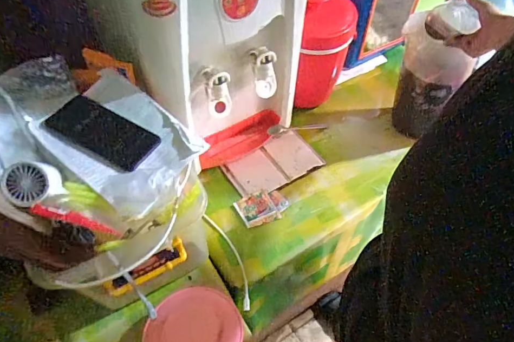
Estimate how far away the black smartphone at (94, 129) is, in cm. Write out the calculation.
Opposite edges: (58, 109), (146, 158)
Physical span across the view ≈ 14.8 cm
Apparent span = √((146 − 58)² + (158 − 109)²) = 101 px
Focal length ≈ 370 px
Depth = focal length × physical span ÷ apparent span = 370 × 14.8 ÷ 101 = 54.2 cm
